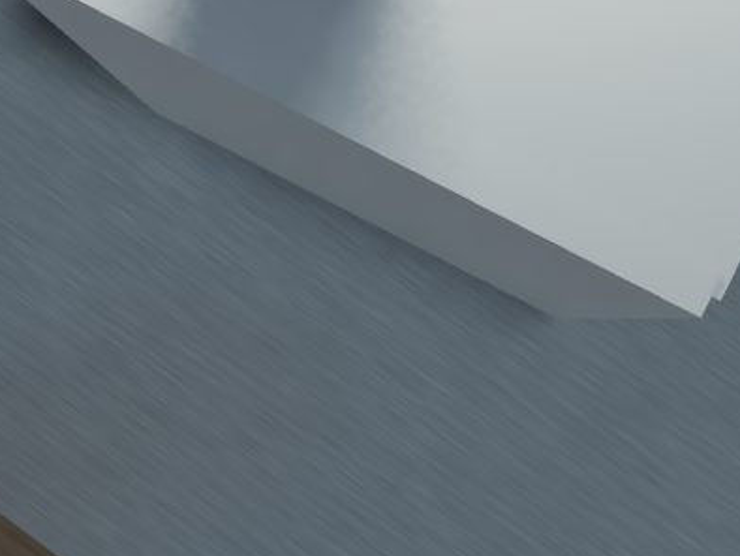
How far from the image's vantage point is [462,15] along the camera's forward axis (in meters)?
0.563

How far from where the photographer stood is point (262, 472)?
1.050m

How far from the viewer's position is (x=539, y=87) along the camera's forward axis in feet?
1.842

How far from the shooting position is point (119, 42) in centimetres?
65.3
